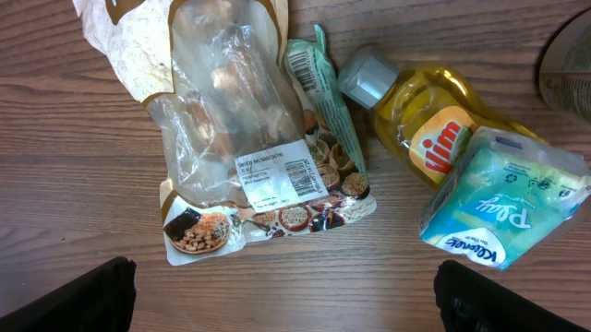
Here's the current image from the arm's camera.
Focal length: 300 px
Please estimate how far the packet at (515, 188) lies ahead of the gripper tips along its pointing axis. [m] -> 0.053 m.
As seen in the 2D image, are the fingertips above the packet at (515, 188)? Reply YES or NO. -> NO.
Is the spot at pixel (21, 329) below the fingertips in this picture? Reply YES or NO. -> YES.
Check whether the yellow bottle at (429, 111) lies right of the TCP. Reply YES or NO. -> YES.
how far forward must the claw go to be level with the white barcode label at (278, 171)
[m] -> 0.086 m.
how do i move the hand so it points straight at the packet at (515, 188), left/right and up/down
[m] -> Right by 0.106 m, up by 0.002 m.
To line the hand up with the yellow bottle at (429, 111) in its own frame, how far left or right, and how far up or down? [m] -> Right by 0.075 m, up by 0.030 m.
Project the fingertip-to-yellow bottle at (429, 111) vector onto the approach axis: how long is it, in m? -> 0.090 m.
